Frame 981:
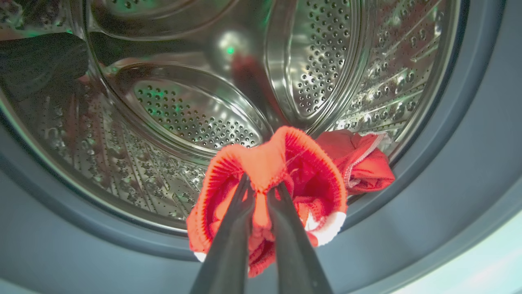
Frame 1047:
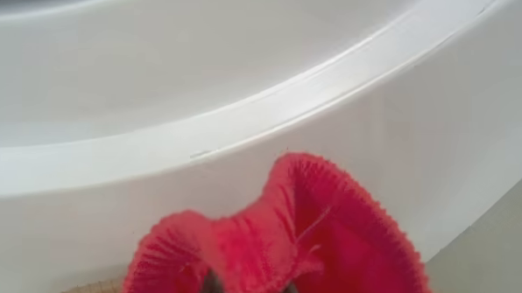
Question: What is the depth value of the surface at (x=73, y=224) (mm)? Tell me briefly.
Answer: About 207 mm.

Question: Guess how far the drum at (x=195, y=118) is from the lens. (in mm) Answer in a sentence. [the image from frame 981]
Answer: Its depth is about 402 mm.

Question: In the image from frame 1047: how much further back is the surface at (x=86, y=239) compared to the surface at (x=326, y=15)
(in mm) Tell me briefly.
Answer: About 50 mm.

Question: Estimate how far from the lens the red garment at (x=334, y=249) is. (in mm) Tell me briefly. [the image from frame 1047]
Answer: Looks like 116 mm.

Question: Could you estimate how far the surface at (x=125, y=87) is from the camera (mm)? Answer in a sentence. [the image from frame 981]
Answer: It's 330 mm away.

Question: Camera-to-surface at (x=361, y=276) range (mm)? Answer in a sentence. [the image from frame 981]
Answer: It's roughly 147 mm from the lens.

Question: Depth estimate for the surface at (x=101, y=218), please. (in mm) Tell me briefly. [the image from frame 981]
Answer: Looks like 163 mm.

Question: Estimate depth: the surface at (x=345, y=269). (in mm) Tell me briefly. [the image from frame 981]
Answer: Somewhere near 158 mm.

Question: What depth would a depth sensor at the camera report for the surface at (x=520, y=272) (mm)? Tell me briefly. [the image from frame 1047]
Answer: Roughly 465 mm from the viewpoint.

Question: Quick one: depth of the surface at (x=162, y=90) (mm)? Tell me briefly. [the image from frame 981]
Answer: Estimated at 369 mm.

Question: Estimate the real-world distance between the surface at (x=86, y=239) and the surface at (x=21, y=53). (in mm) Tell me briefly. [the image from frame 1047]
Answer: Best guess: 109 mm.

